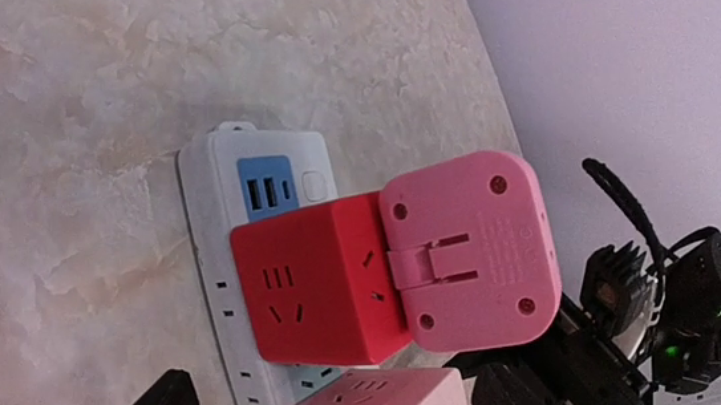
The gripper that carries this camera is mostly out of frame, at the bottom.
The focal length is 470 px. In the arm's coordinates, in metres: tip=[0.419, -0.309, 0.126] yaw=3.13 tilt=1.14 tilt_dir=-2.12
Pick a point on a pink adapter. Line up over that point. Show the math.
Pink adapter: pixel (473, 260)
Going straight down, the gripper lands at: (120, 370)
Gap right in the picture ≈ 0.059 m
Gap up in the picture ≈ 0.037 m
Picture right, in the arm's axes = (cos(yaw), sin(yaw)) = (cos(3.13), sin(3.13)) = (-1.000, 0.012)
Picture up, in the arm's axes = (-sin(yaw), cos(yaw)) = (-0.012, -1.000)
Move = gap right · picture right + gap up · picture up = 0.059 · (-1.000, 0.012) + 0.037 · (-0.012, -1.000) = (-0.059, -0.036) m
Target = tip + move = (0.419, -0.309) + (-0.059, -0.036) = (0.360, -0.345) m
Distance to move = √((-0.059)² + (-0.036)²) = 0.069 m
Lined up to begin with (within 0.02 m)? 0.069 ≥ 0.02, so no
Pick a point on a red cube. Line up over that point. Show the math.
Red cube: pixel (321, 300)
Going straight down, the gripper lands at: (120, 370)
Gap right in the picture ≈ 0.041 m
Gap up in the picture ≈ 0.028 m
Picture right, in the arm's axes = (cos(yaw), sin(yaw)) = (cos(3.13), sin(3.13)) = (-1.000, 0.012)
Picture up, in the arm's axes = (-sin(yaw), cos(yaw)) = (-0.012, -1.000)
Move = gap right · picture right + gap up · picture up = 0.041 · (-1.000, 0.012) + 0.028 · (-0.012, -1.000) = (-0.041, -0.028) m
Target = tip + move = (0.419, -0.309) + (-0.041, -0.028) = (0.378, -0.337) m
Distance to move = √((-0.041)² + (-0.028)²) = 0.050 m
Lined up to begin with (within 0.02 m)? 0.050 ≥ 0.02, so no
